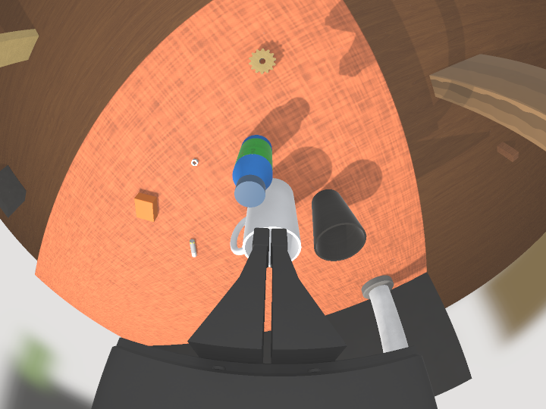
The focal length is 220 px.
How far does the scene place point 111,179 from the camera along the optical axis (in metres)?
0.325

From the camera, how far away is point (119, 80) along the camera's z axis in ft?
3.108

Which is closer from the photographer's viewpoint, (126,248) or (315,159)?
(315,159)

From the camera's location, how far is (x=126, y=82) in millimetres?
232

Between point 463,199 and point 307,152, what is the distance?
6.823 ft

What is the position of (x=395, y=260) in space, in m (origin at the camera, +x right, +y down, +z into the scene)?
(0.296, 0.135, 0.463)

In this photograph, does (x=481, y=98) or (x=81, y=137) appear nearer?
(x=481, y=98)

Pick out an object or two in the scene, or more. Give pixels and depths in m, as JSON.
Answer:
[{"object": "gear", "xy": [259, 56], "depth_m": 0.211}, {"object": "mug", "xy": [271, 217], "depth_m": 0.255}, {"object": "battery", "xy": [192, 248], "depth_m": 0.409}, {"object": "cup", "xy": [339, 236], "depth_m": 0.330}, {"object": "bottle", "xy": [252, 171], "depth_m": 0.216}, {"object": "block", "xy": [145, 207], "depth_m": 0.338}]

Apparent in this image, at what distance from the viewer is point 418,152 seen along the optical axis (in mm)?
1254

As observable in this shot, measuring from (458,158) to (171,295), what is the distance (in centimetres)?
198.2

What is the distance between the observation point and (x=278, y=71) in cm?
24.2

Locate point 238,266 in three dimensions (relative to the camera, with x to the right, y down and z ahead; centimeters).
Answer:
(-7.4, 13.3, 45.6)

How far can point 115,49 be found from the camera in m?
0.827

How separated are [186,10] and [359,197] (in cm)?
123.7

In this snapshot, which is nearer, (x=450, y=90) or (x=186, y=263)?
(x=186, y=263)

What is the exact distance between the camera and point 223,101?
26.3cm

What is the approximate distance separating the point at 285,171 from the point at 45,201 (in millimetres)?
2714

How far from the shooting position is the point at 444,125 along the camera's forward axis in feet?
3.678
